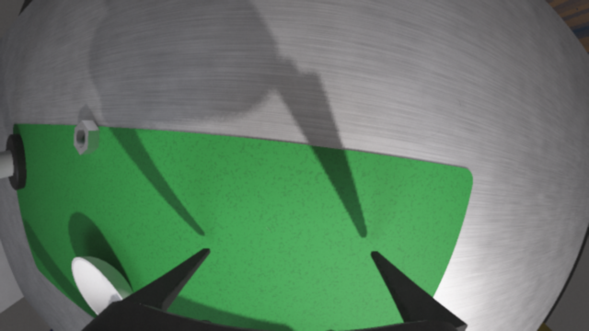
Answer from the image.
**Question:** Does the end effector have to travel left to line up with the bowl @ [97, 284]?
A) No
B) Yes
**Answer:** B) Yes

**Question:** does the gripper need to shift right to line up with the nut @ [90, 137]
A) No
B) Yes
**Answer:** A) No

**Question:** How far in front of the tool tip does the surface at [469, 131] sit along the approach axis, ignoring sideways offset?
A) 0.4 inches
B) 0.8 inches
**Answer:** A) 0.4 inches

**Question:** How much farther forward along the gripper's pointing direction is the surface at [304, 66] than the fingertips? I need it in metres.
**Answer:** 0.008 metres

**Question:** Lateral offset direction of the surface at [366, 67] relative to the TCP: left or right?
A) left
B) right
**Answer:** B) right

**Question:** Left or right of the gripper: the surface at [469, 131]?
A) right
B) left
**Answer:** A) right

